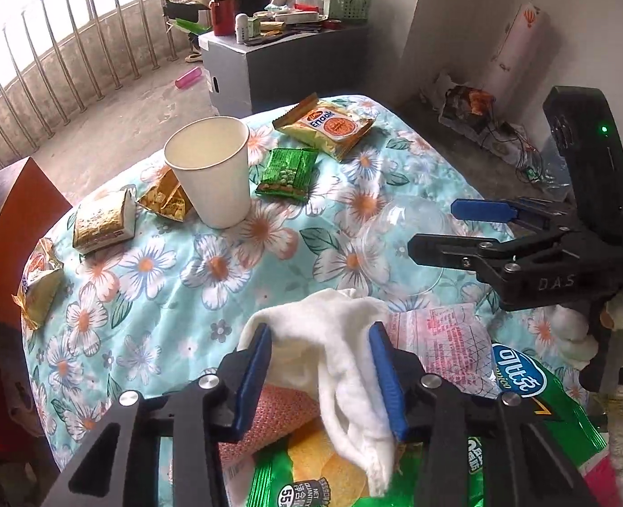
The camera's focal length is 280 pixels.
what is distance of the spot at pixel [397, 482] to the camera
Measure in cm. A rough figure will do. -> 9 centimetres.
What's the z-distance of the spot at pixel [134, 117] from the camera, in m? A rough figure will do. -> 1.13 metres.
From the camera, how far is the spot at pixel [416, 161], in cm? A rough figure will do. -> 30 centimetres.
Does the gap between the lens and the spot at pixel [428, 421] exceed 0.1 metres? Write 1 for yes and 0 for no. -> 0
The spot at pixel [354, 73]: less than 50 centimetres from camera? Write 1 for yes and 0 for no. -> 0
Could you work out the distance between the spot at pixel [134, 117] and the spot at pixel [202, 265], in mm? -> 1444 millimetres.
